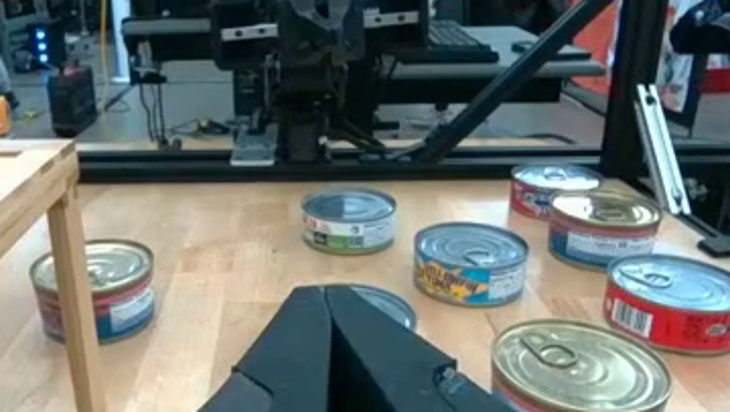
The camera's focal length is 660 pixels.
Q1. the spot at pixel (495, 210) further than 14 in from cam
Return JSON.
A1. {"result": true}

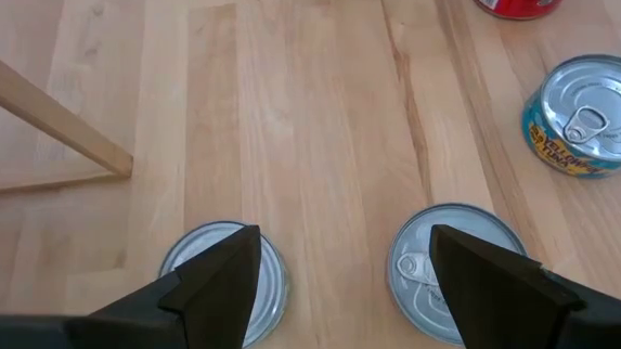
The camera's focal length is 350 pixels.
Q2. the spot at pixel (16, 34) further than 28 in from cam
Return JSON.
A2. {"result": false}

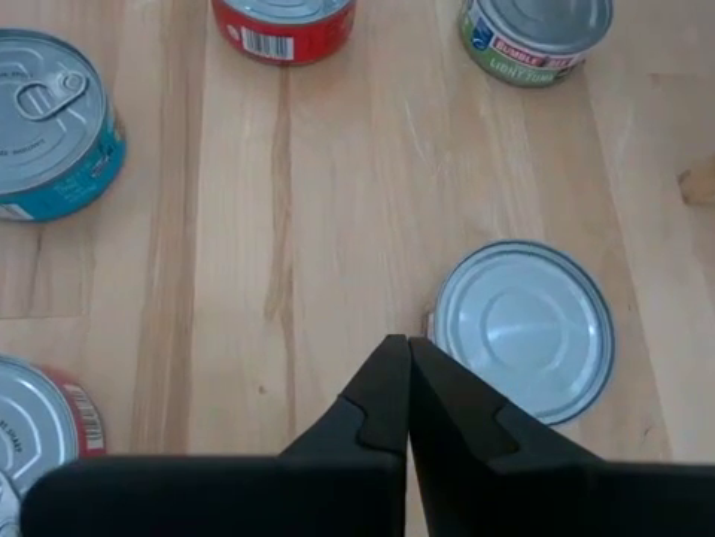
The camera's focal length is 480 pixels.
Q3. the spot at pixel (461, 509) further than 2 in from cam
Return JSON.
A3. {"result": true}

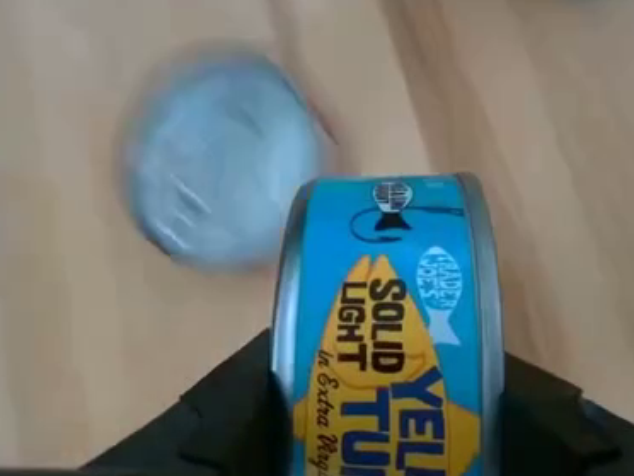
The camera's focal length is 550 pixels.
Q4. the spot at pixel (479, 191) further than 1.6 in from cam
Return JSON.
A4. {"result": true}

